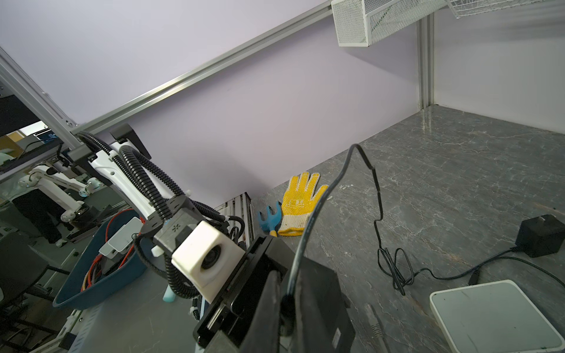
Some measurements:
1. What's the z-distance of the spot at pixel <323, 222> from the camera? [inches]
19.0
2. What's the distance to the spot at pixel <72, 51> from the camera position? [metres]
0.457
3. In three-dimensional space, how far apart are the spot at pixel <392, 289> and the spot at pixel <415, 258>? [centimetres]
6.7
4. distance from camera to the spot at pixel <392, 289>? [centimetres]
32.5
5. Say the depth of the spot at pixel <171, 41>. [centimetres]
48.8
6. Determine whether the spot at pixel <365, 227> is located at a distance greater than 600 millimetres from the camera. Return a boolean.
False
